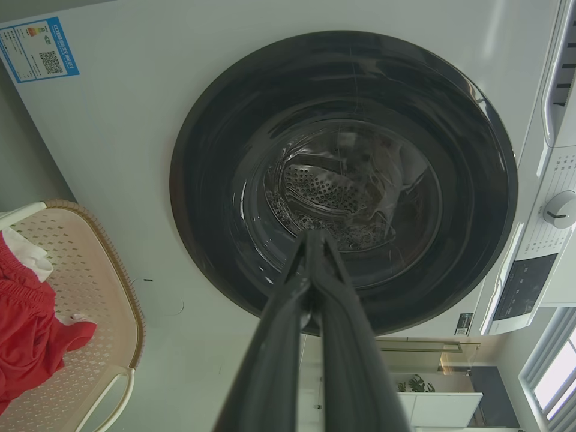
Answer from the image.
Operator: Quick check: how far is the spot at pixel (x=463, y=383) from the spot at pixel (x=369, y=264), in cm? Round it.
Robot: around 325 cm
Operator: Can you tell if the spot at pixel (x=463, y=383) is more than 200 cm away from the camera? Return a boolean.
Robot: true
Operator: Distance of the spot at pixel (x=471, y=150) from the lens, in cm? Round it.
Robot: around 34 cm
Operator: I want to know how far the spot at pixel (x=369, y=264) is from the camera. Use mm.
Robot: around 504 mm
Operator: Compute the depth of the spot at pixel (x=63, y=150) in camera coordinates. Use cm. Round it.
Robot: around 47 cm
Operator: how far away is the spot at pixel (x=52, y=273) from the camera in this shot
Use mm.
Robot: around 444 mm
